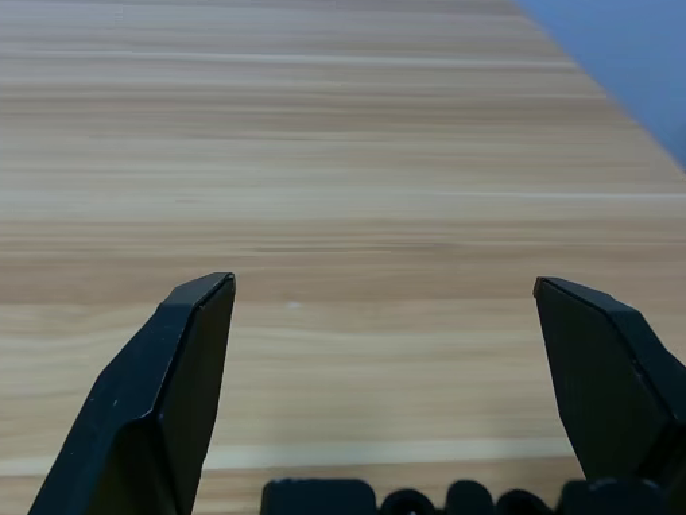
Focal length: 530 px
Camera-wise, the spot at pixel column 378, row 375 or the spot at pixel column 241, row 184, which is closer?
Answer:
spot at pixel column 378, row 375
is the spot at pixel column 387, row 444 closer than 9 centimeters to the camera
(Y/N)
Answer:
N
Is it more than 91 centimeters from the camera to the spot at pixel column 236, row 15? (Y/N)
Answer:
N
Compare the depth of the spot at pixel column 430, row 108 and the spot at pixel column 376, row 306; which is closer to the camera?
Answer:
spot at pixel column 376, row 306
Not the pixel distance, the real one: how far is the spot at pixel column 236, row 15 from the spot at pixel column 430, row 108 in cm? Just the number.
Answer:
24
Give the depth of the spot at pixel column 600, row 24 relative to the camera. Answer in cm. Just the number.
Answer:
98
